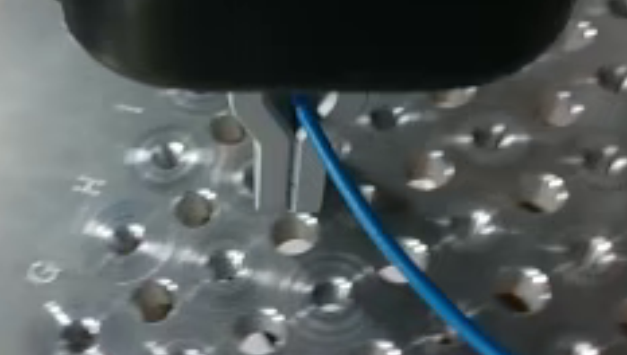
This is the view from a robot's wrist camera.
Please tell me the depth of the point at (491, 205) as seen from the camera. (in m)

It's roughly 0.154 m from the lens.

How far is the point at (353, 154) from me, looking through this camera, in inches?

6.4 in from the camera.

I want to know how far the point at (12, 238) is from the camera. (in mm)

The camera is 154 mm from the point at (12, 238).

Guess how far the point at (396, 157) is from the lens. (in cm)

16.1 cm from the camera.

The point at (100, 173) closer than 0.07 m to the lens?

No.

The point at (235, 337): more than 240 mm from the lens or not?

No.

